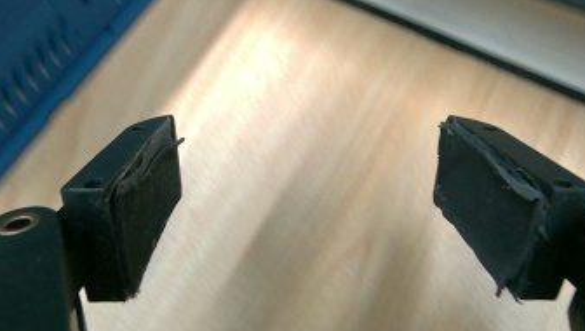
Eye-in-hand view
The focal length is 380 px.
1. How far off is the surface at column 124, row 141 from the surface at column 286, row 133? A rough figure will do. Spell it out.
six centimetres
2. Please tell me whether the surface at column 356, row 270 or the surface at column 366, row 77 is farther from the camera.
the surface at column 366, row 77
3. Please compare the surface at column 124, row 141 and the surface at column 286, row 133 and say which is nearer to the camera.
the surface at column 124, row 141
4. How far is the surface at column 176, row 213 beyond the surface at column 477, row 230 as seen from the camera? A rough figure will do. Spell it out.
five centimetres
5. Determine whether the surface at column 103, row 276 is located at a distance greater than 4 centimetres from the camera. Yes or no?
yes
